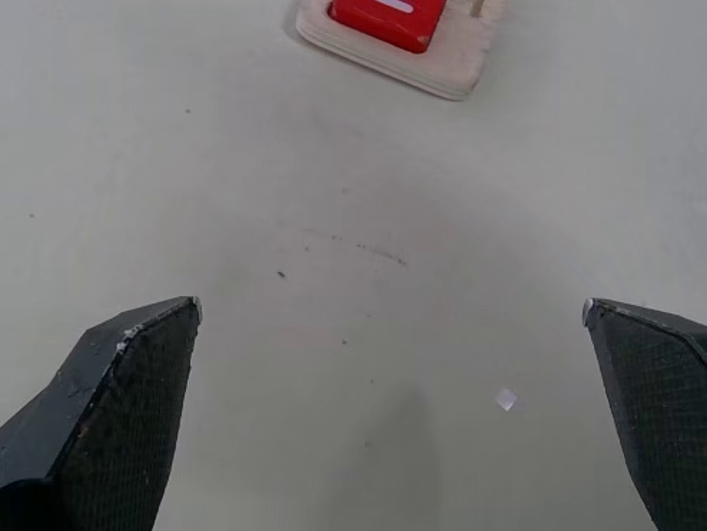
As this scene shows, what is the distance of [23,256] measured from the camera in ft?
0.41

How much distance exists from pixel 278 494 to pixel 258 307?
0.04 meters

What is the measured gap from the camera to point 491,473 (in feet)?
0.40

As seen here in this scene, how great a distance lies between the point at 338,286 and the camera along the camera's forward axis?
0.448 ft

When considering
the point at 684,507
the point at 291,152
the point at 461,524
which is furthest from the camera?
the point at 291,152

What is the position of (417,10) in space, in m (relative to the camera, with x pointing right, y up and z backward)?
(0.020, 0.079, -0.176)

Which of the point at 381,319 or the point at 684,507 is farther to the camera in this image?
the point at 381,319

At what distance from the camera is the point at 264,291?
13.2 cm

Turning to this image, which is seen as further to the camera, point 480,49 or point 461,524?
point 480,49

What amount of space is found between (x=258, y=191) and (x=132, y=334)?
0.07 metres

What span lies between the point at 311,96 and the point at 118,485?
4.71 inches

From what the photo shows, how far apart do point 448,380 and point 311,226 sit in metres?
0.05

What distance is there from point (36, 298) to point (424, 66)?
124 mm

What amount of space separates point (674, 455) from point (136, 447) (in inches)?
2.80

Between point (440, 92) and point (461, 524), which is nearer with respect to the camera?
point (461, 524)

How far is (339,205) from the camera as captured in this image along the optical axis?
0.15m

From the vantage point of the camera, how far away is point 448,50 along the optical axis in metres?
0.17

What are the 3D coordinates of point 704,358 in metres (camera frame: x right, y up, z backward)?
(0.044, -0.012, -0.070)

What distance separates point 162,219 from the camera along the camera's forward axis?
13.4cm

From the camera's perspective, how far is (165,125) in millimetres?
146

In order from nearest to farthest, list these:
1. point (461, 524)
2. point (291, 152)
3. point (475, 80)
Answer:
point (461, 524) → point (291, 152) → point (475, 80)

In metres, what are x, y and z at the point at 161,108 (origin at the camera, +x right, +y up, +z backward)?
(-0.051, 0.042, -0.148)

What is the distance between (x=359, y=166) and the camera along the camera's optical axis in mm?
152
